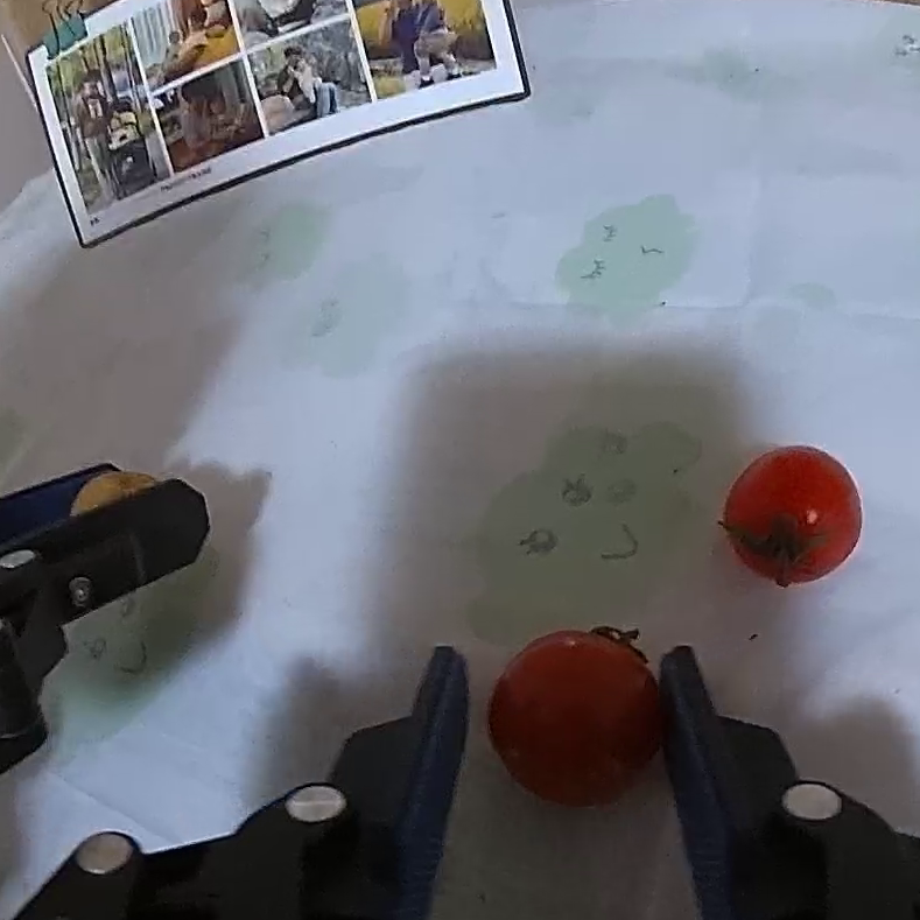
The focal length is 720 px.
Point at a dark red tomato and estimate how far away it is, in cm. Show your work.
Location: (794, 507)
Endpoints: (745, 564), (843, 466)
Apparent span = sqrt((843 - 745)^2 + (564 - 466)^2) = 139 px
Actual span: about 2.6 cm
Depth = focal length * actual span / apparent span = 720 * 2.6 / 139 = 13.5 cm
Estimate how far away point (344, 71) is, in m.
0.329
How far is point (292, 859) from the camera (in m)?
0.066
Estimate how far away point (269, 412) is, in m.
0.206
